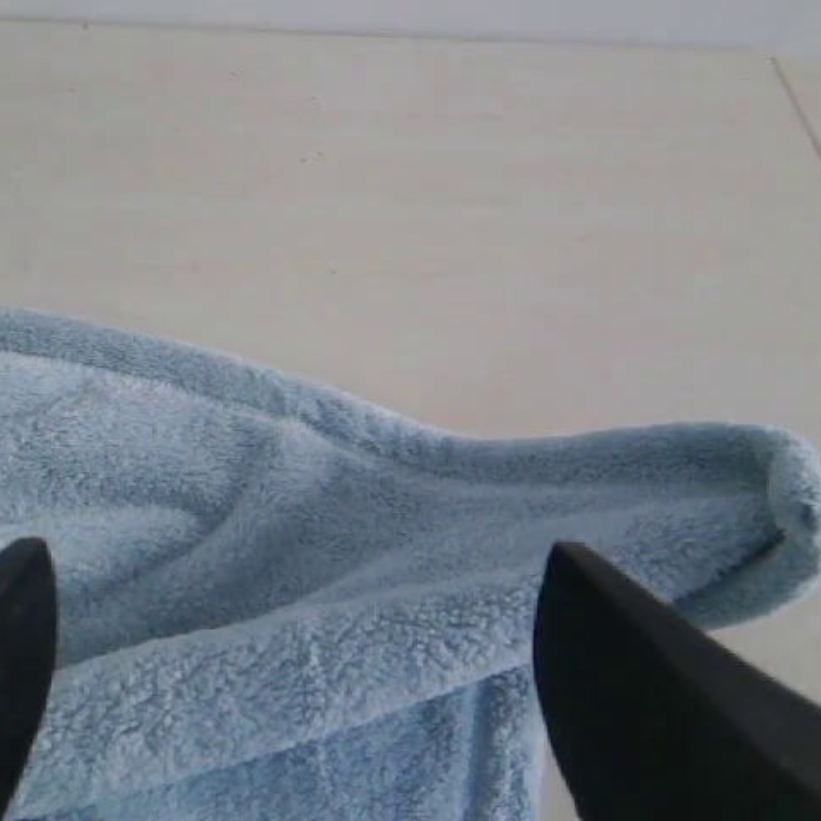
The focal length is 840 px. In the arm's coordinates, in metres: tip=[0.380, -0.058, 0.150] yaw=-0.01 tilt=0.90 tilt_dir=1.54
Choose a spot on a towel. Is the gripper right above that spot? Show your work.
Towel: pixel (298, 568)
Where the gripper would land: (281, 745)
Error right in the image ≈ 0.004 m
Error up in the image ≈ 0.055 m
Image right, in the arm's axes = (cos(yaw), sin(yaw)) = (cos(-0.01), sin(-0.01)) = (1.000, -0.010)
Image up, in the arm's axes = (-sin(yaw), cos(yaw)) = (0.010, 1.000)
Move = error right × image right + error up × image up = 0.004 × (1.000, -0.010) + 0.055 × (0.010, 1.000) = (0.005, 0.055) m
New position = tip + move = (0.380, -0.058) + (0.005, 0.055) = (0.385, -0.003) m
Length of the move = √(0.005² + 0.055²) = 0.055 m
Lined up (within 0.02 m)? 0.055 ≥ 0.02, so no
